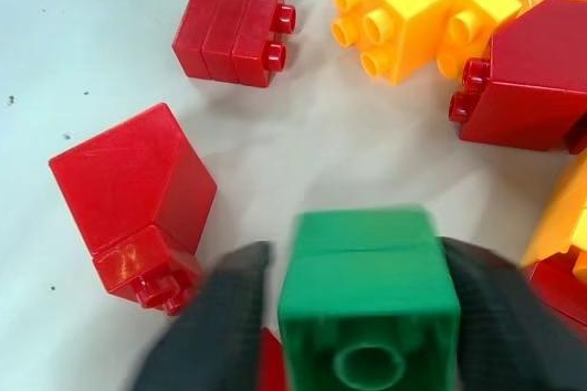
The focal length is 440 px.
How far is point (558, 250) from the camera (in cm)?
9.5
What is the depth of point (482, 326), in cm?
7.5
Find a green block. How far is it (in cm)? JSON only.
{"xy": [367, 324], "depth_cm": 7.2}
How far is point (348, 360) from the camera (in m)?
0.077
